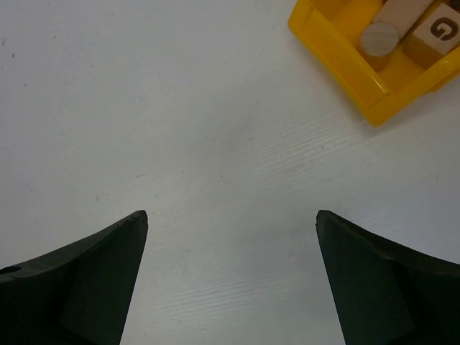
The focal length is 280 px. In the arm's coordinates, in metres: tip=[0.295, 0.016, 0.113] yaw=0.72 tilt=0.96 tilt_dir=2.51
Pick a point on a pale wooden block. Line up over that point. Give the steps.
Pale wooden block: pixel (436, 36)
Where the gripper would land: (272, 202)
Error right in the image ≈ 0.128 m
Error up in the image ≈ 0.127 m
Image right, in the arm's axes = (cos(yaw), sin(yaw)) = (cos(0.72), sin(0.72)) = (0.752, 0.659)
Image up, in the arm's axes = (-sin(yaw), cos(yaw)) = (-0.659, 0.752)
Move = error right × image right + error up × image up = 0.128 × (0.752, 0.659) + 0.127 × (-0.659, 0.752) = (0.013, 0.180) m
New position = tip + move = (0.295, 0.016) + (0.013, 0.180) = (0.308, 0.196) m
Distance to move = √(0.013² + 0.180²) = 0.180 m
Lined up before the move (within 0.02 m)? 0.180 ≥ 0.02, so no
